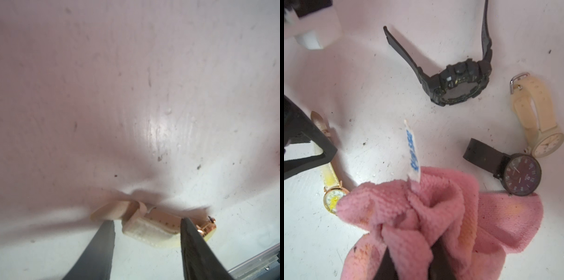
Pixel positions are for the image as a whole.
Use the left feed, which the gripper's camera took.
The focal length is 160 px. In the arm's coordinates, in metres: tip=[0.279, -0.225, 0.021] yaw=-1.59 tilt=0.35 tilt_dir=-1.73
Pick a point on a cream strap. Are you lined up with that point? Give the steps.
Cream strap: at (149, 226)
Where the gripper would land: (146, 226)
Offset right in the picture ≈ 0.001 m
Offset up in the picture ≈ 0.003 m
Picture right, in the arm's axes = (cos(yaw), sin(yaw)) = (cos(-1.59), sin(-1.59)) = (-0.019, -1.000)
Picture up, in the arm's axes = (-sin(yaw), cos(yaw)) = (1.000, -0.019)
Move = offset right × picture right + offset up × picture up = 0.001 × (-0.019, -1.000) + 0.003 × (1.000, -0.019) = (0.003, -0.001) m
New position = tip + move = (0.279, -0.225) + (0.003, -0.001) = (0.282, -0.226) m
Length of the move = √(0.003² + (-0.001)²) = 0.003 m
Lined up (within 0.02 m)? 0.003 < 0.02, so yes
